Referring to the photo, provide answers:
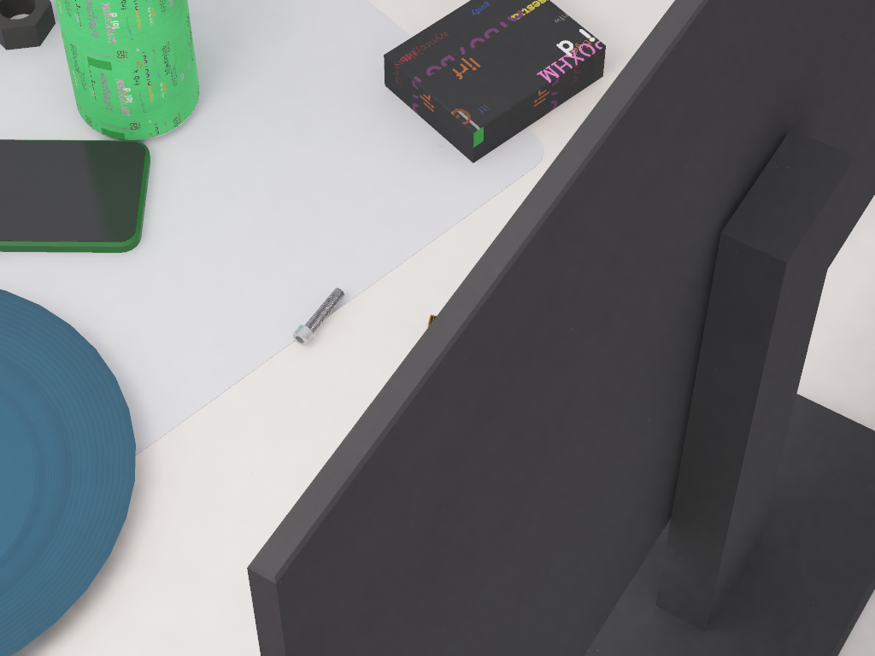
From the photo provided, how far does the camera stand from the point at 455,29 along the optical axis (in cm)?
112.0

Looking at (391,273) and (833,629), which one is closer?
(833,629)

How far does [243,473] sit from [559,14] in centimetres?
31.6

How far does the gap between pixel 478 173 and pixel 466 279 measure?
0.577m

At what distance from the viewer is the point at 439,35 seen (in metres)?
1.118

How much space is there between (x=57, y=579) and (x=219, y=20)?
362mm

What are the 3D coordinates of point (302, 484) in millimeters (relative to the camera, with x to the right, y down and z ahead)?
(-64, 74, 986)

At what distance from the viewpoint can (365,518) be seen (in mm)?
511

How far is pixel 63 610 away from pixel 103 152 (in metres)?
0.272

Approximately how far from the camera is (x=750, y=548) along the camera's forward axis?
0.941 m

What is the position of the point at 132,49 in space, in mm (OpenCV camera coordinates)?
(-152, -139, 1048)

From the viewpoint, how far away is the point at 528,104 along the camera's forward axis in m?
1.098

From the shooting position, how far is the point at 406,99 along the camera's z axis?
111.9 centimetres

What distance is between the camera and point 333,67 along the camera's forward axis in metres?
1.139

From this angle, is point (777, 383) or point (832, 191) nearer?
point (832, 191)

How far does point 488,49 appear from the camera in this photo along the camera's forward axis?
43.76 inches

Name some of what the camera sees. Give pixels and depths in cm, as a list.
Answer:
- box (493, 70): 110.3 cm
